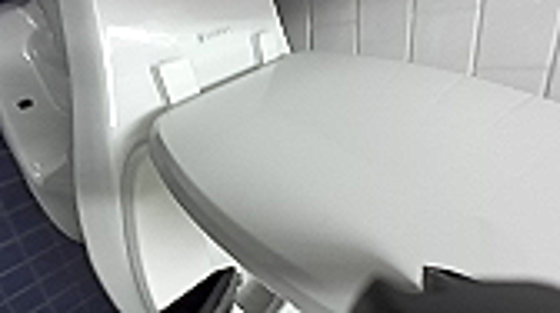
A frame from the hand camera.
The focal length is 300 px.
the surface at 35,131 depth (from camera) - 51.3 centimetres.
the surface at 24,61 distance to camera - 49.1 centimetres.
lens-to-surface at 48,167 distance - 53.1 centimetres.
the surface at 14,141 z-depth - 49.7 centimetres.
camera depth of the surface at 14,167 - 53.5 centimetres.
